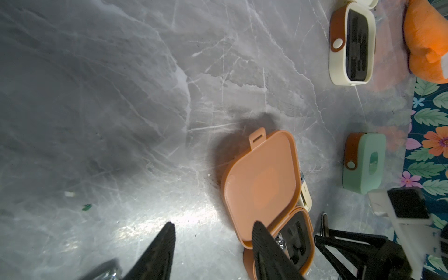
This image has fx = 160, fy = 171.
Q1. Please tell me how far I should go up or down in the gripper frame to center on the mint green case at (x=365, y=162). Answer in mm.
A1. Down: 72 mm.

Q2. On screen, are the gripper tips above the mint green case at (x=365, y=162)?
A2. No.

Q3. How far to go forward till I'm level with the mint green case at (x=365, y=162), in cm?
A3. 17.3 cm.

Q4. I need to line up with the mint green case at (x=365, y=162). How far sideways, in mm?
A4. Right: 271 mm.

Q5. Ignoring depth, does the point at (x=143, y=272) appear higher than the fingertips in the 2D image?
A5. No.

